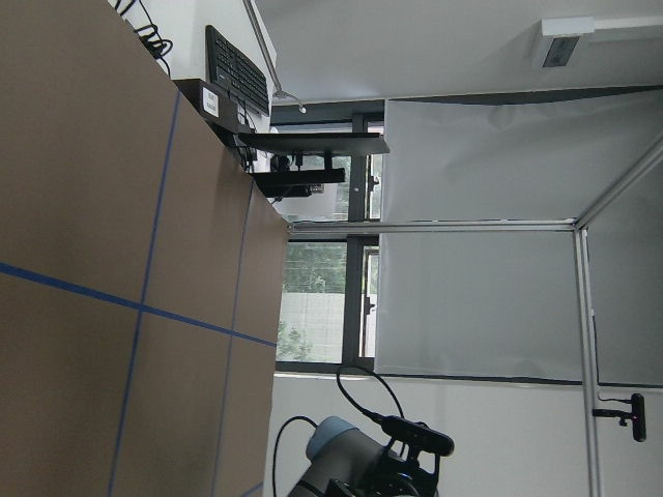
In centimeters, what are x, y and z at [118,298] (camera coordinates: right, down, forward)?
(-30.6, 6.9, 69.1)

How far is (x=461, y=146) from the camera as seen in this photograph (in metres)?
2.961

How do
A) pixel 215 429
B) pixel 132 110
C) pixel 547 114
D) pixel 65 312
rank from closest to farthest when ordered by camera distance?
pixel 65 312 < pixel 132 110 < pixel 215 429 < pixel 547 114

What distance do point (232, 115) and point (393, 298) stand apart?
174.7cm

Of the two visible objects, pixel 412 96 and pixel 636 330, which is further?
pixel 412 96

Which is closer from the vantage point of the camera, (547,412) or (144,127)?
(144,127)

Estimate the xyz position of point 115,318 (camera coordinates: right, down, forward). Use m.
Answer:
(-0.308, 0.097, 0.686)

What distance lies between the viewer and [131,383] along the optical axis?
0.725 metres

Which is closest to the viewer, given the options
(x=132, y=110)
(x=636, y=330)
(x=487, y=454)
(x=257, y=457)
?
(x=132, y=110)

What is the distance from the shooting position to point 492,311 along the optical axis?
261.8cm

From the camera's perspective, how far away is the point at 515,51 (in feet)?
8.375

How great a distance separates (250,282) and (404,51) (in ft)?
6.154

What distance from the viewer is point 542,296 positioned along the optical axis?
259.6 cm

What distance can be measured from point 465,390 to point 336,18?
1.952 metres

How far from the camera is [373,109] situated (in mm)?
3162

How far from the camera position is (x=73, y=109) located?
0.595 meters

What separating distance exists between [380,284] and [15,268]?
2.343 meters

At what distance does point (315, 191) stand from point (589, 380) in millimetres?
955

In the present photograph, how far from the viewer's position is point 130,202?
2.353 feet

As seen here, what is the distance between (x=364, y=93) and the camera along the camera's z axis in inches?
119.38

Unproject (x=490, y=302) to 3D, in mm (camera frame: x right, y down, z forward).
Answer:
(869, 286, 2631)

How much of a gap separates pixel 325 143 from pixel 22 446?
2.674 feet

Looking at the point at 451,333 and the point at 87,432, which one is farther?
the point at 451,333
